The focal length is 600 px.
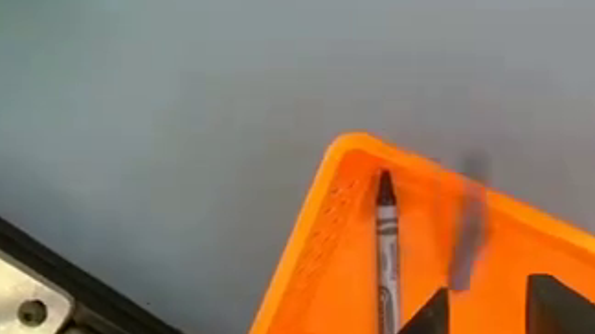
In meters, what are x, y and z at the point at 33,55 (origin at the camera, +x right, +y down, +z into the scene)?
(-0.091, -0.039, 0.234)

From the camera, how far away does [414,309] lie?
22.9 cm

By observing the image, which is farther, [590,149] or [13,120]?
[13,120]

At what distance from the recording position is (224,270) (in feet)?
0.780

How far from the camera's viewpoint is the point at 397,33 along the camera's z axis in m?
0.218

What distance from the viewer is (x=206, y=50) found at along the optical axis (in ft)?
0.744

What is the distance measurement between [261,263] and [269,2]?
0.318 feet

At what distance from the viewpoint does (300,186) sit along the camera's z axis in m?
0.230

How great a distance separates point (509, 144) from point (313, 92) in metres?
0.077

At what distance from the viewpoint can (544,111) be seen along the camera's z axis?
0.215 meters

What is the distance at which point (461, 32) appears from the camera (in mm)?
215

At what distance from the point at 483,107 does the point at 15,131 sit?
0.171m

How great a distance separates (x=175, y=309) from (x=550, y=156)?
15.7 cm

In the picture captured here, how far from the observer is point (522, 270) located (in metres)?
0.224

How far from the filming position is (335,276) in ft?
0.758

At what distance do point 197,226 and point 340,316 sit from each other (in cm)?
6.5

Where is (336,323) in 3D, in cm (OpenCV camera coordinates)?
(1.6, 6.2, 23.3)

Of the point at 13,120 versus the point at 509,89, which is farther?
the point at 13,120

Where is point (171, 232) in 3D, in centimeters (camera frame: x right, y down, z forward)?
(-4.6, 2.5, 23.8)

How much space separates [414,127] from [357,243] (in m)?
0.049
